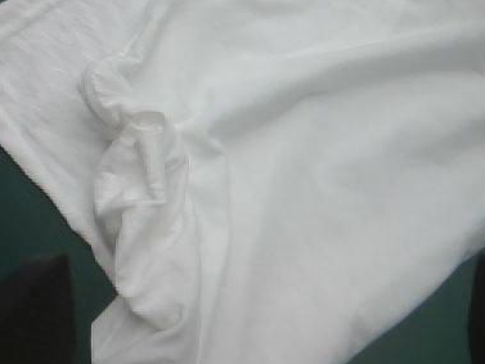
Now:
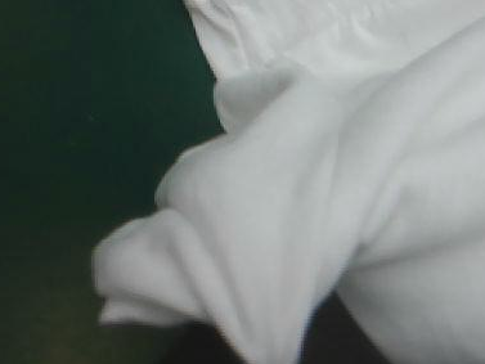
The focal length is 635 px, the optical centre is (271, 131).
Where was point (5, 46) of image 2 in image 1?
out of view
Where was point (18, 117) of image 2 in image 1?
out of view
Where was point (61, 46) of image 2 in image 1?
out of view
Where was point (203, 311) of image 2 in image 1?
on the gripper
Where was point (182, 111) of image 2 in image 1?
out of view
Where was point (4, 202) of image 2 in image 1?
out of view
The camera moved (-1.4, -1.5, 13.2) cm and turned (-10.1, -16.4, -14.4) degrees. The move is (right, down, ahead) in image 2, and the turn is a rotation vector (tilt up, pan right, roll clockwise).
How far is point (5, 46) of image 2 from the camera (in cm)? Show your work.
Same point in image 1: out of view, so can't triangulate
Estimated depth ≈ 28.8 cm
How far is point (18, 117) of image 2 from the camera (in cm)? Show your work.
Same point in image 1: out of view, so can't triangulate
Estimated depth ≈ 28.2 cm
